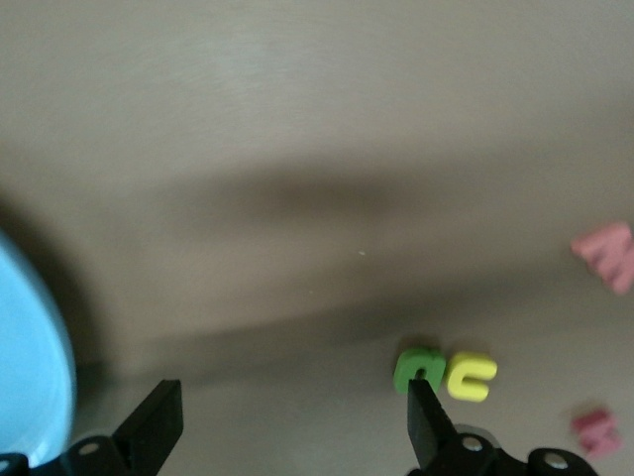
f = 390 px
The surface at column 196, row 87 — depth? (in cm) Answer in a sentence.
The surface at column 196, row 87 appears at a camera distance of 16.1 centimeters.
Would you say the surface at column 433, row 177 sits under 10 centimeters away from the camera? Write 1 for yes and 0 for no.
0
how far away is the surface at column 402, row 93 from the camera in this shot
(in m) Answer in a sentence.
From where the picture was taken, the surface at column 402, row 93 is about 0.167 meters away.
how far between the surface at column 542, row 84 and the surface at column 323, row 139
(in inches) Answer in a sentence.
The segment joining the surface at column 542, row 84 and the surface at column 323, row 139 has a length of 3.9 inches.
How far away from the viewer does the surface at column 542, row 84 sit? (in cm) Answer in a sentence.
From where the picture was taken, the surface at column 542, row 84 is about 16.9 centimeters away.
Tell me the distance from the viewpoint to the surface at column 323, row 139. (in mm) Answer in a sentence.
The surface at column 323, row 139 sits 170 millimeters from the camera.
